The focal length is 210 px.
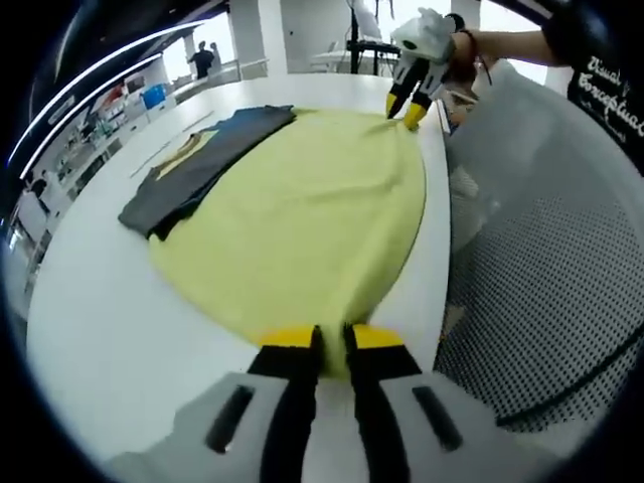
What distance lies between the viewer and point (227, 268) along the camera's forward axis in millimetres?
154

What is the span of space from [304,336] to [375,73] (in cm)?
224.1

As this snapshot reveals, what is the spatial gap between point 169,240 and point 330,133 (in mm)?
250

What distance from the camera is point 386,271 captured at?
5.80 inches

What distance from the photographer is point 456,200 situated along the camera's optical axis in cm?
19.5

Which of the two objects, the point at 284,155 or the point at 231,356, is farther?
the point at 284,155

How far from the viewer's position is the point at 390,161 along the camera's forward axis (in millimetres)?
226

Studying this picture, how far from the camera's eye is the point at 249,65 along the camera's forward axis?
8.041ft

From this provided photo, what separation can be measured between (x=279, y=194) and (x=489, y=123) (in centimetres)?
25.8

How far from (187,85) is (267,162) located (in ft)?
12.117

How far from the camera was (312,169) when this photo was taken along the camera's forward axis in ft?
0.742

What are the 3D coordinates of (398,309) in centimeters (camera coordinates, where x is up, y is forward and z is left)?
(-4.8, 13.1, -4.5)

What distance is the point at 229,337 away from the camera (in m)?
0.122

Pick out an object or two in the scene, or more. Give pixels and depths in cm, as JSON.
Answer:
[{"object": "dark folded shirt", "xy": [196, 166], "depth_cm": 25.3}, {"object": "yellow garment", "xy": [302, 221], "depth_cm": 18.0}]

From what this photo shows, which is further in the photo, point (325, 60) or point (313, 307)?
point (325, 60)

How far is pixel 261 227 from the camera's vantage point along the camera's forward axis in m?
0.178

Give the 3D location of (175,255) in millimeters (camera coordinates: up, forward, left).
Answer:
(-18, 163, 149)

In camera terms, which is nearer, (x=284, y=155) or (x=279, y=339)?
(x=279, y=339)
